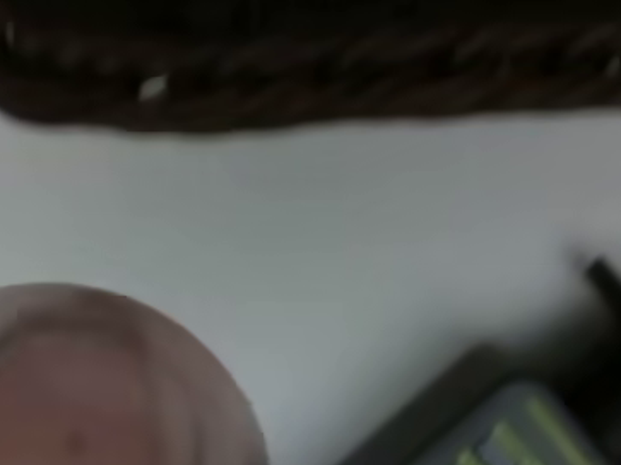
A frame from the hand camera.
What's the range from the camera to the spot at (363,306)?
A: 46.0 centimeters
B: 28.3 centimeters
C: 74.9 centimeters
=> B
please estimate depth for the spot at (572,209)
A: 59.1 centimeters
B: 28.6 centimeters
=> B
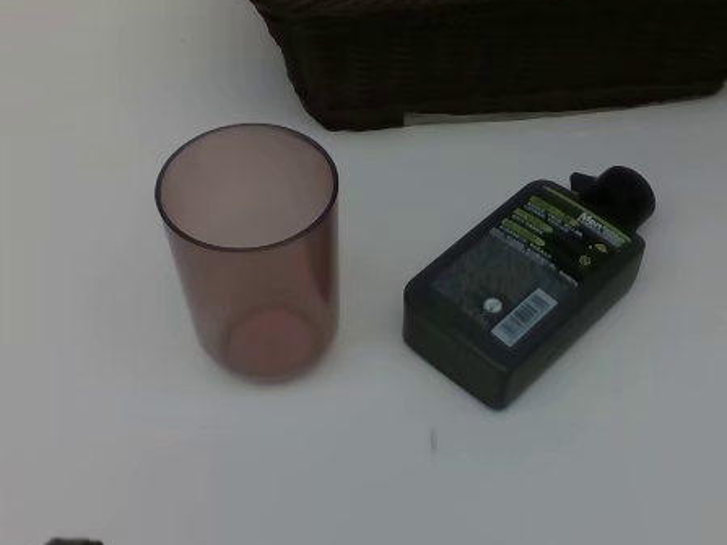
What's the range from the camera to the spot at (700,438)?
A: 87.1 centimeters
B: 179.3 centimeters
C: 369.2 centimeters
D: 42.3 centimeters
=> D
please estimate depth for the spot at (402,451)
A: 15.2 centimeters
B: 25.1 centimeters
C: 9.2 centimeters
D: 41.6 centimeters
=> D
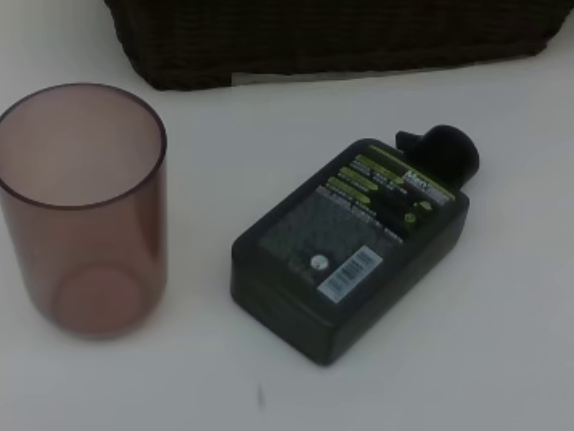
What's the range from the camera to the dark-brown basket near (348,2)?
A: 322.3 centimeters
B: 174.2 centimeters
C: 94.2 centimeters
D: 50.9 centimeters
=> D
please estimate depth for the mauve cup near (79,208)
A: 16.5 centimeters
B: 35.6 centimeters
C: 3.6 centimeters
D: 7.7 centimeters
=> B
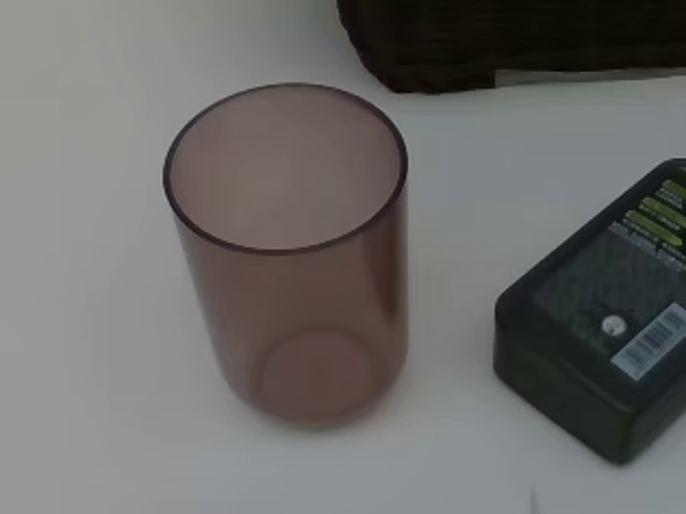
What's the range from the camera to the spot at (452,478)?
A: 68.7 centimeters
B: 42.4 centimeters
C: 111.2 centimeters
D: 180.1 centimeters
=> B
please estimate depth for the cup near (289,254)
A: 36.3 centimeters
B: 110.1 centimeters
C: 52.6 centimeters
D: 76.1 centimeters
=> A
